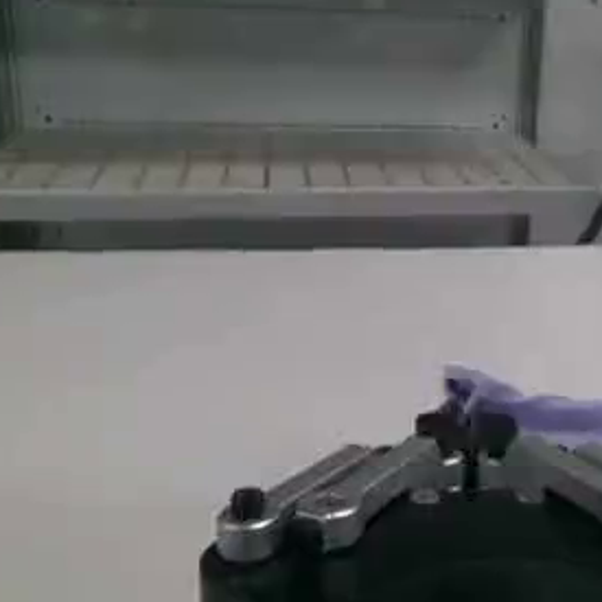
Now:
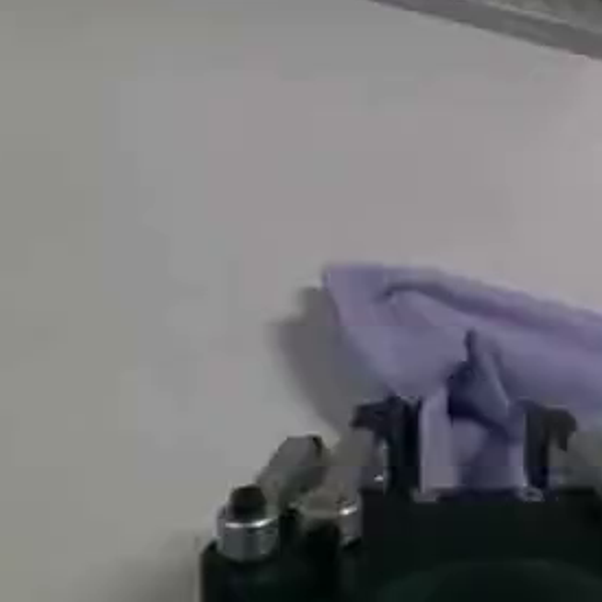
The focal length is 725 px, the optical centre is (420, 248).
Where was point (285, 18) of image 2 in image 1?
[264, 309]
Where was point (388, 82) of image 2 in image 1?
[393, 364]
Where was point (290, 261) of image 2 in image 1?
out of view
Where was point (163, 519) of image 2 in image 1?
out of view
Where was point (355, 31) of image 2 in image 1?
[338, 301]
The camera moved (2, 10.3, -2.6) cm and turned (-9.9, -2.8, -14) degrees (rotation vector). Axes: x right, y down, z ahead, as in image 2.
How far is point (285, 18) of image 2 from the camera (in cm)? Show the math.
Same point in image 1: (264, 309)
Lens distortion: small
Corrected for the turn = (264, 309) rotated by (9.9, 2.8, 14) degrees = (305, 149)
Disparity in y = 149 - 18 = 131 px
Pixels from centre = 149 - 248 = -99 px
Depth = (focal length · move down - pixels from centre · move ahead) / disparity = (725 · 10.3 - (-99) · (-2.6)) / 131 = (7467.5 - 257.4) / 131 = 7210.1 / 131 = 55.0 cm
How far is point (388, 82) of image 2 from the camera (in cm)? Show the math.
Same point in image 1: (393, 364)
Lens distortion: small
Corrected for the turn = (393, 364) rotated by (9.9, 2.8, 14) degrees = (417, 233)
Disparity in y = 233 - 82 = 151 px
Pixels from centre = 233 - 248 = -15 px
Depth = (focal length · move down - pixels from centre · move ahead) / disparity = (725 · 10.3 - (-15) · (-2.6)) / 151 = (7467.5 - 39) / 151 = 7428.5 / 151 = 49.2 cm
